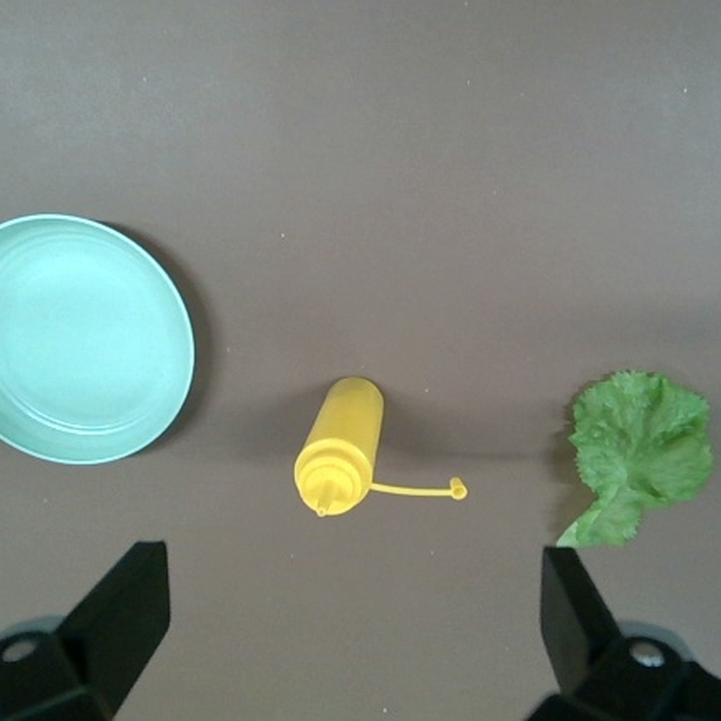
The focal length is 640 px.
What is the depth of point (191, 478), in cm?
53.6
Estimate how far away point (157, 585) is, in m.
0.14
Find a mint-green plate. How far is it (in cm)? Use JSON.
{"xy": [66, 334], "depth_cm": 50.2}
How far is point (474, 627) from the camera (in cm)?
56.6
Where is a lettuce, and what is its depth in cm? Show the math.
Pixel: (646, 456)
Opposite edges: (631, 537), (649, 375)
Size in the image = sqrt((649 - 631)^2 + (537 - 375)^2) = 163 px
Real size: about 13.7 cm
Distance = focal length * real size / size in the image = 640 * 13.7 / 163 = 53.8 cm
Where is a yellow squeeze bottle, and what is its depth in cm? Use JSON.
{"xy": [338, 456], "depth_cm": 37.2}
